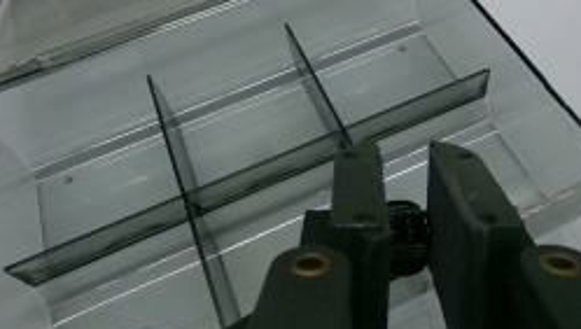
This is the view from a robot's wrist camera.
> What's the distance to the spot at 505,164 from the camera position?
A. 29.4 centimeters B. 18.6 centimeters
B. 18.6 centimeters
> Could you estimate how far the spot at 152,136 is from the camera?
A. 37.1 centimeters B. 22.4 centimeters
B. 22.4 centimeters
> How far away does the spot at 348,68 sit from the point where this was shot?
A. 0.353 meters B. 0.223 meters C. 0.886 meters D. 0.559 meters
B. 0.223 meters
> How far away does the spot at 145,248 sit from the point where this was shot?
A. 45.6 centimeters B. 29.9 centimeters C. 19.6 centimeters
C. 19.6 centimeters
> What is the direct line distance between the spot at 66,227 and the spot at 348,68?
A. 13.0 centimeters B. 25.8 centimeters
A. 13.0 centimeters
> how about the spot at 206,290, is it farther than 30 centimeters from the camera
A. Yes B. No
B. No
